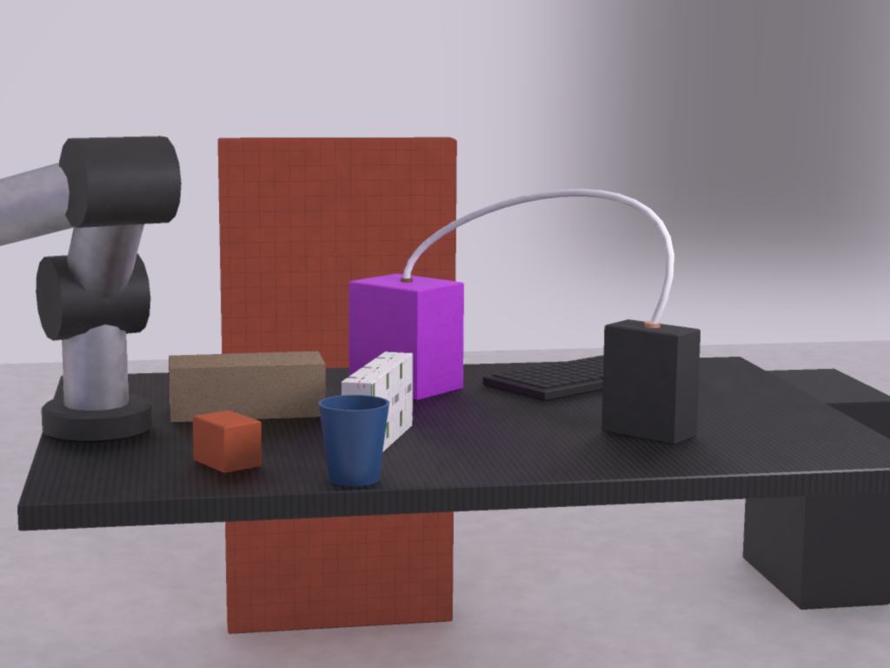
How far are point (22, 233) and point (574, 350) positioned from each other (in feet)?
16.128

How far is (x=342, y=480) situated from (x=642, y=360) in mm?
432

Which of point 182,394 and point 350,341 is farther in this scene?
point 350,341

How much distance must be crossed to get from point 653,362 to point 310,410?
457mm

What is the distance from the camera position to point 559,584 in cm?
375.8

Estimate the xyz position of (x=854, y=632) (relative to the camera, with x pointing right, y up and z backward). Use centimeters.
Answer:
(91.8, -66.9, -345.9)

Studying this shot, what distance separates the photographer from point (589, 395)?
7.157 ft

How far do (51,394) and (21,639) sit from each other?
246.0 centimetres

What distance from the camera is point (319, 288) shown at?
331.3 cm

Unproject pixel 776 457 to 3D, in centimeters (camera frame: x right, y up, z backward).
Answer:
(39.8, -14.9, -185.6)

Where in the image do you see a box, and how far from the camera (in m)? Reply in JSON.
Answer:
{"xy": [247, 384], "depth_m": 2.014}

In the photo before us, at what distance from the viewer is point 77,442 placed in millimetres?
1901

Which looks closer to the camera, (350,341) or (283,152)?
(350,341)

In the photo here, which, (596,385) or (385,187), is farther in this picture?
(385,187)

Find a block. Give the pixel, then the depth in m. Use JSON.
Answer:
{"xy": [227, 441], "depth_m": 1.763}

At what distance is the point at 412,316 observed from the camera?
6.961ft

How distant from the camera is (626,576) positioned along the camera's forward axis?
381.7 centimetres

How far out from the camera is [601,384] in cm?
221.1

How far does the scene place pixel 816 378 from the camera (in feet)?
12.382
